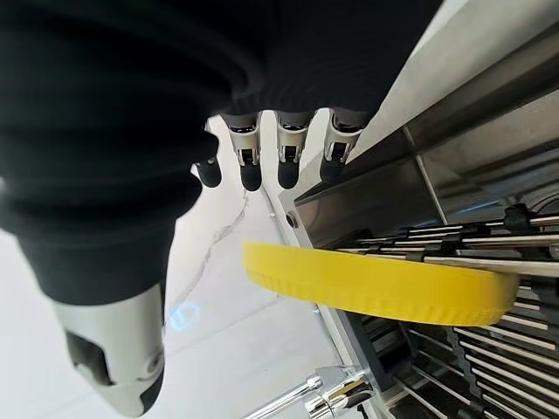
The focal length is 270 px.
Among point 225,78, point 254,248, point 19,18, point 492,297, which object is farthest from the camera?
point 254,248

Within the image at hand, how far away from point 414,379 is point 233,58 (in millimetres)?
469

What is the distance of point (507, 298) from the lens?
0.143 m

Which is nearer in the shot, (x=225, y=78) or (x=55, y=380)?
(x=225, y=78)

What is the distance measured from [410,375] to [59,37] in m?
0.484

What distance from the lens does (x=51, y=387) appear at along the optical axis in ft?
1.595

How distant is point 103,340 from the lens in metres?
0.070

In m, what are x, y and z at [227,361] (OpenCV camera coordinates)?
(-0.071, 0.258, 0.520)

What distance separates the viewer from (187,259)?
19.91 inches

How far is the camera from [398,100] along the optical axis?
0.563 ft

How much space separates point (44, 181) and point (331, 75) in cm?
7.0

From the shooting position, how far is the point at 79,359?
0.071m

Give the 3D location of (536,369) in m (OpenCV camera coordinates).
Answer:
(0.234, 0.125, 0.234)

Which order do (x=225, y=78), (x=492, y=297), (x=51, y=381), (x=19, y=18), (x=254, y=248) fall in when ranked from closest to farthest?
(x=19, y=18), (x=225, y=78), (x=492, y=297), (x=254, y=248), (x=51, y=381)

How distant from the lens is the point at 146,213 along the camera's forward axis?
60mm

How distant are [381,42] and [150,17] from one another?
5.1cm

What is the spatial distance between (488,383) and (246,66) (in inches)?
15.36

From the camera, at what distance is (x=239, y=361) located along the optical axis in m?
0.522

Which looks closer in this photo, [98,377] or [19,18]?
[19,18]

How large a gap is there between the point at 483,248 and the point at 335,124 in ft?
0.453

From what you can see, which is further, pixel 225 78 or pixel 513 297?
pixel 513 297

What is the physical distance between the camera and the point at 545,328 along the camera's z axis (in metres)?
0.211

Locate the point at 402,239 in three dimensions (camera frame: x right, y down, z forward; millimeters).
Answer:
(136, 15, 276)
